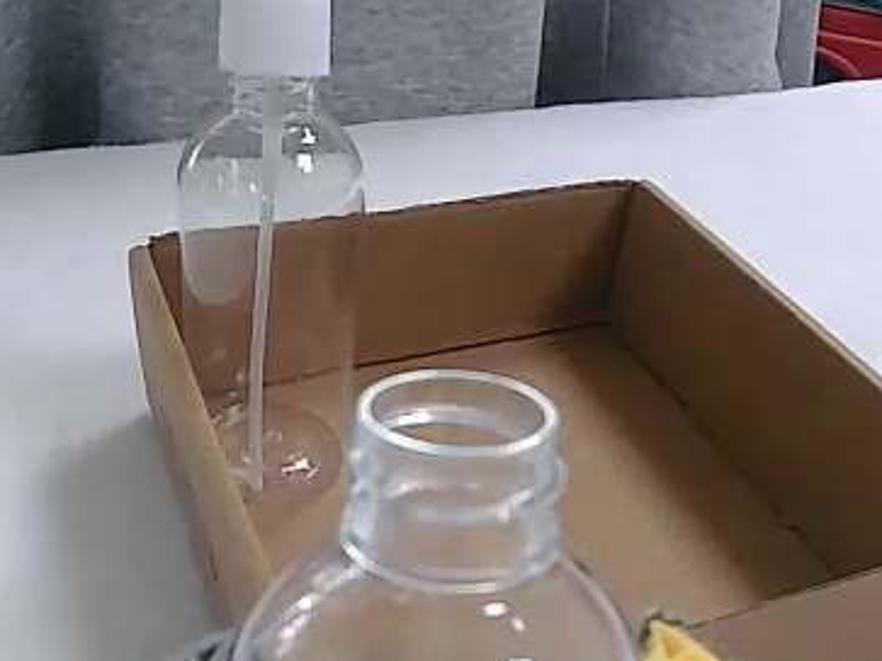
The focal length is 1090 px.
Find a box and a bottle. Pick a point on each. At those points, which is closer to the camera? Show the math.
Box: at (759, 496), depth ~ 30.7 cm
Bottle: at (268, 278), depth ~ 25.5 cm
Compare the depths: 25.5 < 30.7
Closer to the camera: bottle
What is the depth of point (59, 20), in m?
0.464
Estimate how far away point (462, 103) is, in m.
0.513
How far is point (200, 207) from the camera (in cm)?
25.0
